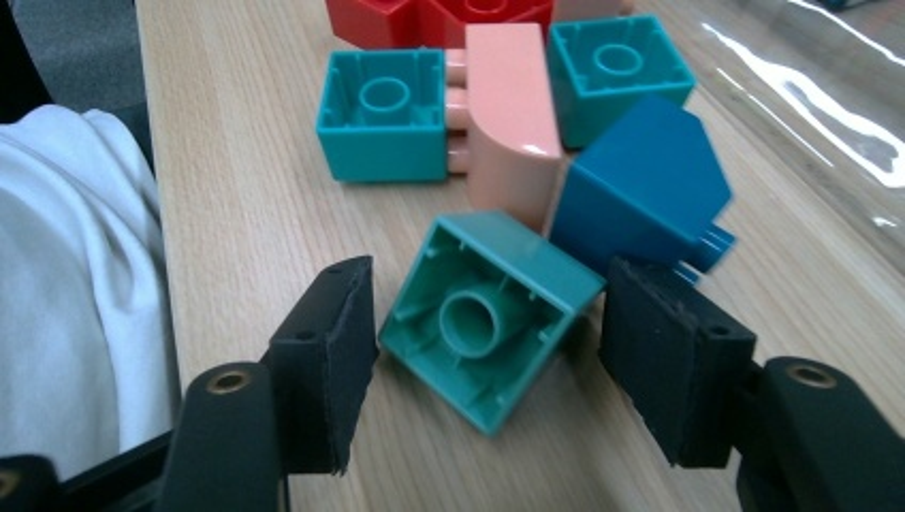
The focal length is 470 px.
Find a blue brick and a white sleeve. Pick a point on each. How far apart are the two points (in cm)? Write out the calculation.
Blue brick: at (643, 190), depth ≈ 9.1 cm
White sleeve: at (73, 289), depth ≈ 14.9 cm
Difference in the image plane ≈ 16.2 cm
Depth difference = 14.9 − 9.1 = 5.8 cm
Straight-line distance = √(difference in the image plane² + depth difference²) = √(16.2² + 5.8²) = 17.2 cm
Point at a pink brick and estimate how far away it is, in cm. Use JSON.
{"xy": [511, 105], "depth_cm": 10.4}
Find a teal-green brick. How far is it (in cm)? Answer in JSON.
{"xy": [487, 312], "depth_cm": 9.8}
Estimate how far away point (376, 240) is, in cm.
12.4
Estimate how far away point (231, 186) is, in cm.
13.5
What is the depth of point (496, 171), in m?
0.107
